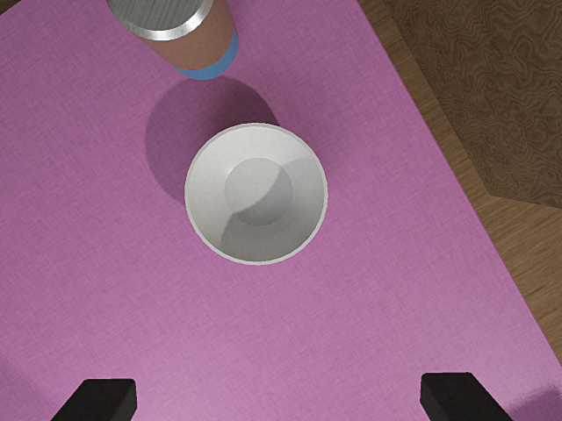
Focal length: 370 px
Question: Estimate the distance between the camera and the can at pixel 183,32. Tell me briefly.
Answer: Maybe 21.6 centimeters.

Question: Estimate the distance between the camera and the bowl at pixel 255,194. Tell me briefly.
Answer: Maybe 34.5 centimeters.

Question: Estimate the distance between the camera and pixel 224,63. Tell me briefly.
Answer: Maybe 30.9 centimeters.

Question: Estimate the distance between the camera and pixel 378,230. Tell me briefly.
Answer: Maybe 35.4 centimeters.

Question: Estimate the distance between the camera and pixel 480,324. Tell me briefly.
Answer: Maybe 36.8 centimeters.

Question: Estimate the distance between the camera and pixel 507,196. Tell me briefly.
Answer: Maybe 103.3 centimeters.

